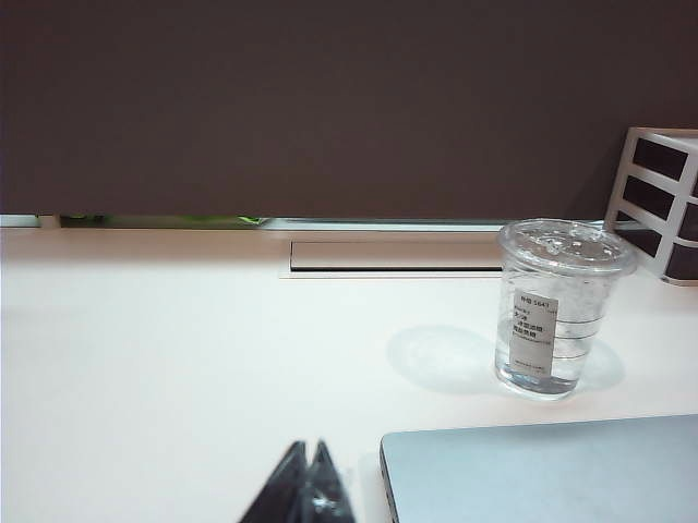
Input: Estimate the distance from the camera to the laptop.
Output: roughly 299 mm
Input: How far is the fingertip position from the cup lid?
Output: roughly 305 mm
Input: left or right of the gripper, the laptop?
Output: right
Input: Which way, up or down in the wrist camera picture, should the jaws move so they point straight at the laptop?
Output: down
